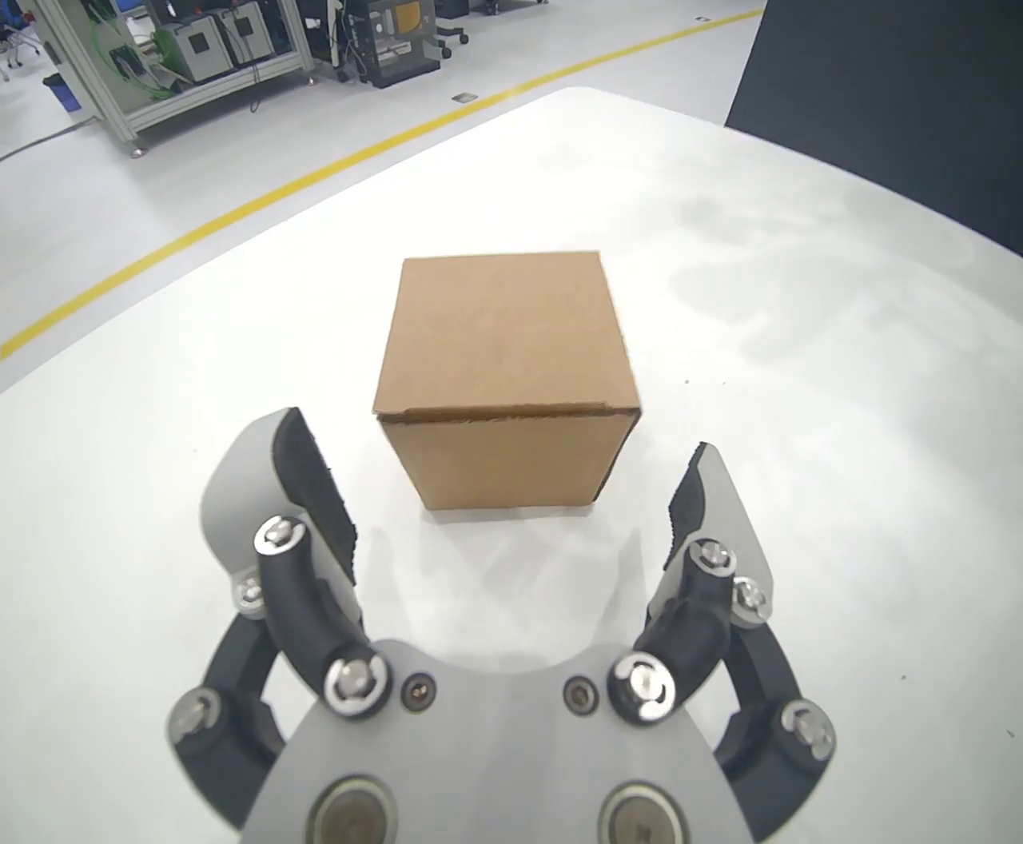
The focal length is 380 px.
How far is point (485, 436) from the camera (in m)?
0.129
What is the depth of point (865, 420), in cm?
20.3
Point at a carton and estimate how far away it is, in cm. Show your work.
Pixel: (507, 384)
Edge pixels: (378, 386), (633, 377)
Apparent size = sqrt((633 - 378)**2 + (386 - 377)**2) = 255 px
Physical size ~ 8.2 cm
Depth = focal length * physical size / apparent size = 380 * 8.2 / 255 = 12.2 cm
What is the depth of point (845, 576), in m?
0.163
